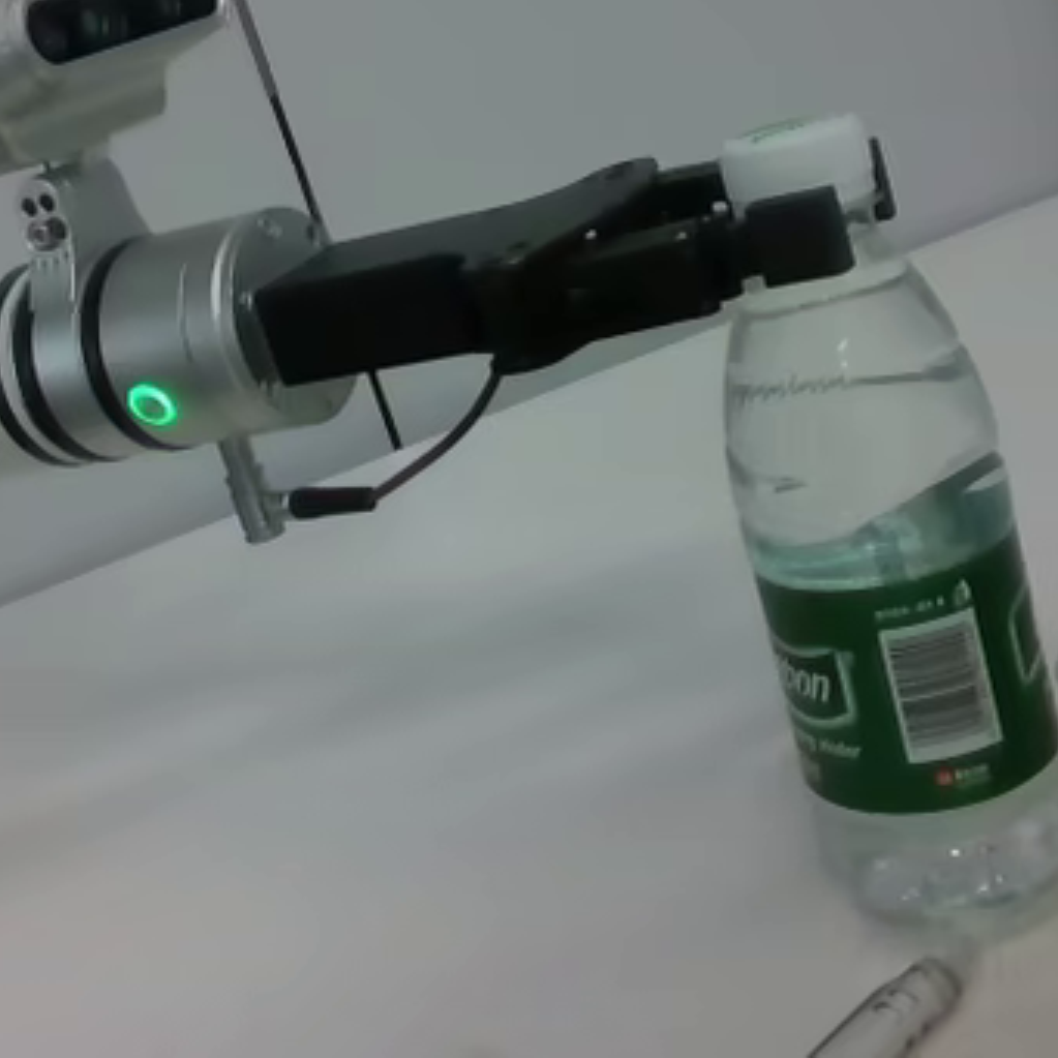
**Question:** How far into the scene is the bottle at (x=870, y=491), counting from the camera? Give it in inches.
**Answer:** 15.2 inches

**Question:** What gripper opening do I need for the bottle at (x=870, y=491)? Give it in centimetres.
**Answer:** 5.7 centimetres

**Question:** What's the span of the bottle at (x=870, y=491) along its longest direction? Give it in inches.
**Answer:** 7.0 inches

